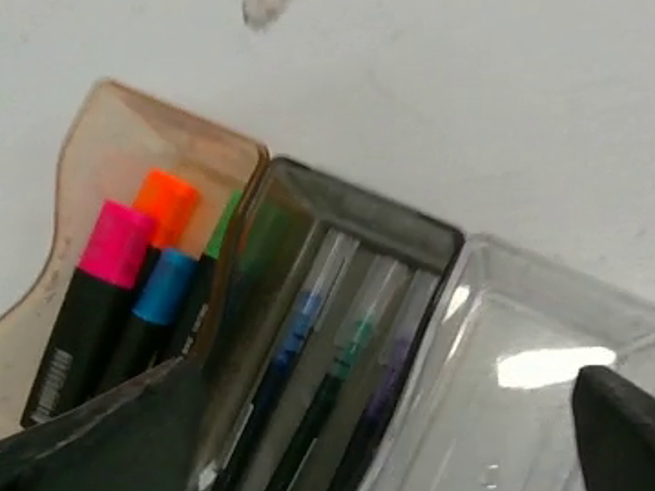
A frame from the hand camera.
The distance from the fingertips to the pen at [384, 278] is 16 cm.
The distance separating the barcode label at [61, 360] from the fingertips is 21 cm.
